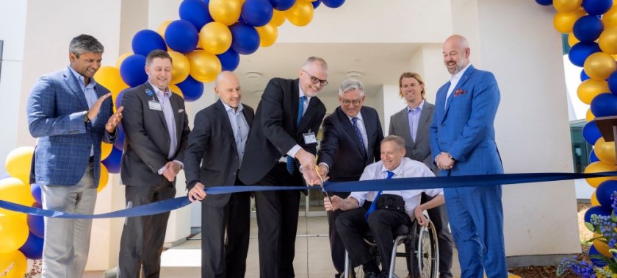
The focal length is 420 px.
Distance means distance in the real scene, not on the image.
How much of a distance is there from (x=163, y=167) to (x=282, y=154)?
2.30 ft

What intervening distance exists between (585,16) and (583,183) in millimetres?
8726

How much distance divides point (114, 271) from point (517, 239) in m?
3.41

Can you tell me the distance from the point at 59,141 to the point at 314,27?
171 inches

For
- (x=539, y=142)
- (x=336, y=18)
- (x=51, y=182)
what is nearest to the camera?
(x=51, y=182)

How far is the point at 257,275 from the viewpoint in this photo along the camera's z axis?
11.9 feet

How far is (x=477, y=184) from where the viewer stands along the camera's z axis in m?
1.84

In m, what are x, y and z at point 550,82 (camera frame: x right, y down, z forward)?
(2.16, -0.51, 3.75)

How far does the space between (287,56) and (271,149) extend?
460 centimetres

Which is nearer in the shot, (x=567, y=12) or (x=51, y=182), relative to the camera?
(x=51, y=182)

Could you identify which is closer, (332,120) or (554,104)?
(332,120)

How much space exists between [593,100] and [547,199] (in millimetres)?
934

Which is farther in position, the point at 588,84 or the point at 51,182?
the point at 588,84

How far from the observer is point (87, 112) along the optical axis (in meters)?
2.20

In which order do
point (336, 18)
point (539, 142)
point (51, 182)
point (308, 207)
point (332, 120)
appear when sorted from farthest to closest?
point (308, 207), point (336, 18), point (539, 142), point (332, 120), point (51, 182)

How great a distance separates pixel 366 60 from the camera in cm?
704

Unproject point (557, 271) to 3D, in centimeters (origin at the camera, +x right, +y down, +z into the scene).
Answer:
(103, 55, 175)

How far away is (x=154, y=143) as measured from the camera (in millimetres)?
2492

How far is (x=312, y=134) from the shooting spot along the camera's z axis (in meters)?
2.40

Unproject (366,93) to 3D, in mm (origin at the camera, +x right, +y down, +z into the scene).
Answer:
(1326, -1055, 9688)

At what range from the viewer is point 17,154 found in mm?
2697

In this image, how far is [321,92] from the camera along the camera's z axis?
31.2ft

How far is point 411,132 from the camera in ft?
11.3
